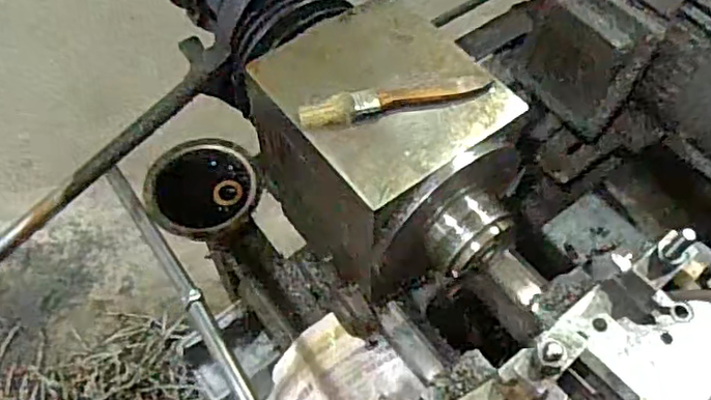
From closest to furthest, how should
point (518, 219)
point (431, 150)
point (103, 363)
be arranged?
point (431, 150), point (518, 219), point (103, 363)

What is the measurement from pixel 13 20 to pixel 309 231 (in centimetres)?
138.1

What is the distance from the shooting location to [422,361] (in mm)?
574

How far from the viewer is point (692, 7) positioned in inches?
23.86

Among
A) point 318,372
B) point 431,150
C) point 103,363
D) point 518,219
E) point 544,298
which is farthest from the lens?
point 103,363

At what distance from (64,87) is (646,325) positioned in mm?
1690

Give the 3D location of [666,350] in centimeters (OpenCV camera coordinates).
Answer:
(24.2, 11.7, 49.6)

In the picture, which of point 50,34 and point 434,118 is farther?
point 50,34

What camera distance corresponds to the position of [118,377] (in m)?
1.303

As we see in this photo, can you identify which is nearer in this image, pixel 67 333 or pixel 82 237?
pixel 67 333

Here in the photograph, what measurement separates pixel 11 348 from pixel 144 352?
33.6 cm

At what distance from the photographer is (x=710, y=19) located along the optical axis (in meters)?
0.597

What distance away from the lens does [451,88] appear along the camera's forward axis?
50.2 centimetres

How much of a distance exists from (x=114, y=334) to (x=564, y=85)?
117.3cm

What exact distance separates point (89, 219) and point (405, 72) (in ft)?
4.415

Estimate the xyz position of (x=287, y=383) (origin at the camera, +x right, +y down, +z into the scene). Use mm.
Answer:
(-78, 211, 733)

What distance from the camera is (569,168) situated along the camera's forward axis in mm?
721

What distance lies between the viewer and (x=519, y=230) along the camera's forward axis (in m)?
0.807

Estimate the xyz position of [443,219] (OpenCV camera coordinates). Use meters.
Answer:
(0.070, 0.015, 0.508)

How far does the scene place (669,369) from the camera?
19.25 inches

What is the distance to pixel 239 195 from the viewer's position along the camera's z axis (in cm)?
78.2

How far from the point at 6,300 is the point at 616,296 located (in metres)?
1.425

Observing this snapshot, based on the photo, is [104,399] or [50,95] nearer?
[104,399]
